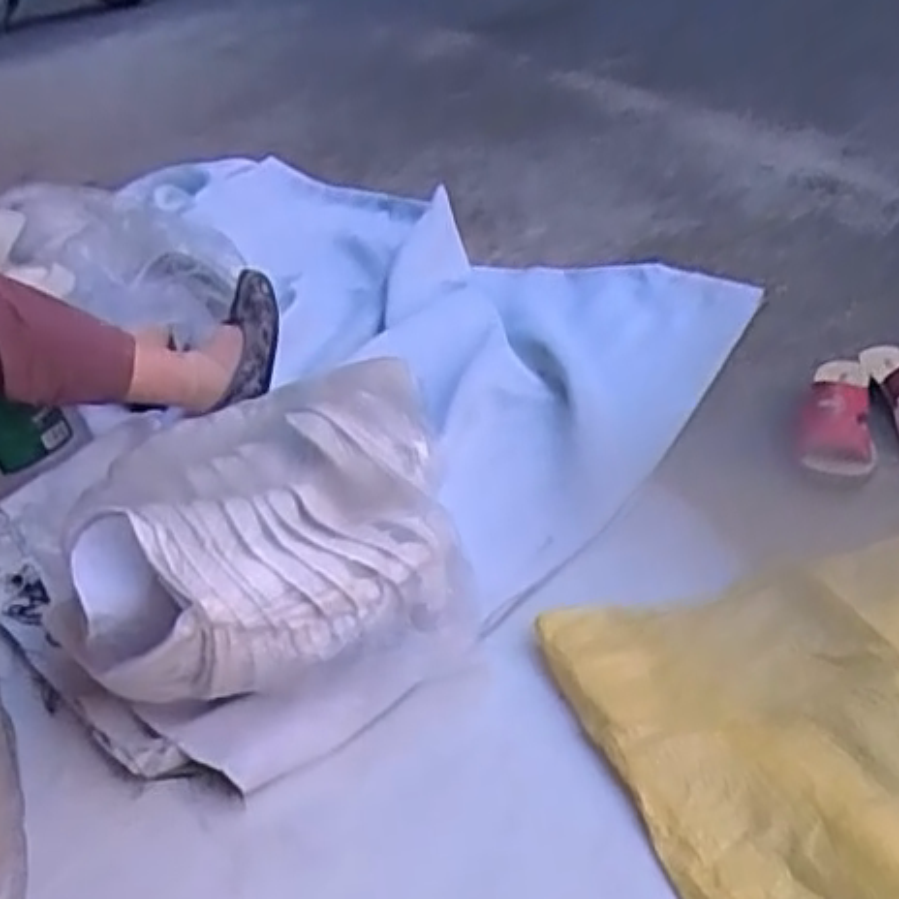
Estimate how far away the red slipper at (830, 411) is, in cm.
134.1
